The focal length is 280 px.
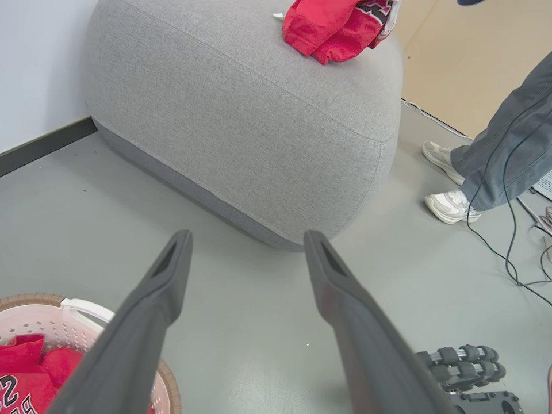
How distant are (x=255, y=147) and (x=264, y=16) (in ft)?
0.76

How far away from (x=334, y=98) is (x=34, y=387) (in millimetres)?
483

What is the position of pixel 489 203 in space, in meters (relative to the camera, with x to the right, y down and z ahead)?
(0.677, -0.012, 0.936)

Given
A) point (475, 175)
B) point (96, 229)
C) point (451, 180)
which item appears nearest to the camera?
point (96, 229)

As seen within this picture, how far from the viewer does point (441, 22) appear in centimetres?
145.6

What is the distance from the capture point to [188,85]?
401mm

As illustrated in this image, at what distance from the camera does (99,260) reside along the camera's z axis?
455 mm

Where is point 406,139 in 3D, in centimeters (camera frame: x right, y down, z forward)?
(60.6, -31.6, 136.1)

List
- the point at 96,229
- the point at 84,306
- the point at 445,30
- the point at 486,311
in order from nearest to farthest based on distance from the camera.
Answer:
1. the point at 84,306
2. the point at 96,229
3. the point at 486,311
4. the point at 445,30

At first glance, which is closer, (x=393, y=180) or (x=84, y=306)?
(x=84, y=306)

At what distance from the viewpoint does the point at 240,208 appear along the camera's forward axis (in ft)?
1.67

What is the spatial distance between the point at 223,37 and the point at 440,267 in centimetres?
79.8

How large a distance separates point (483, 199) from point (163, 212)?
3.171ft

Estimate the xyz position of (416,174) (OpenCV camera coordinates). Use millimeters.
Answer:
(549, -128, 1153)

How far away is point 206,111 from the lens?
0.41 m

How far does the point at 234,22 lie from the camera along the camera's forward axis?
40.9cm

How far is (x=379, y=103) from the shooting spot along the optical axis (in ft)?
1.44

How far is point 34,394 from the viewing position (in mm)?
255

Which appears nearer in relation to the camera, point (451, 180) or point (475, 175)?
point (475, 175)

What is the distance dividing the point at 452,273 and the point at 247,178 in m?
0.69

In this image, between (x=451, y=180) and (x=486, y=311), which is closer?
(x=486, y=311)

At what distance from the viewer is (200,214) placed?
609mm

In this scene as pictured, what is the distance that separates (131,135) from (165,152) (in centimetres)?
7.6
